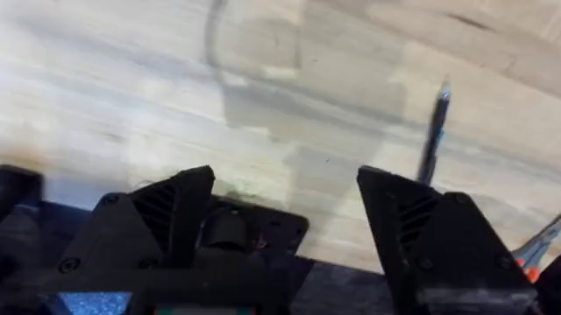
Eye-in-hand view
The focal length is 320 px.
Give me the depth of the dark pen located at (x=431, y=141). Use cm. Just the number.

37.8

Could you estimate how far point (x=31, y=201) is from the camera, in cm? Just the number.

37.2

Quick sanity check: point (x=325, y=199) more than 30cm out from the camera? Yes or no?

Yes

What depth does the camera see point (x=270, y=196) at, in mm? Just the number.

407

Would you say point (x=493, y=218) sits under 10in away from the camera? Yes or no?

No

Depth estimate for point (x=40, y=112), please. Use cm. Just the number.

33.6

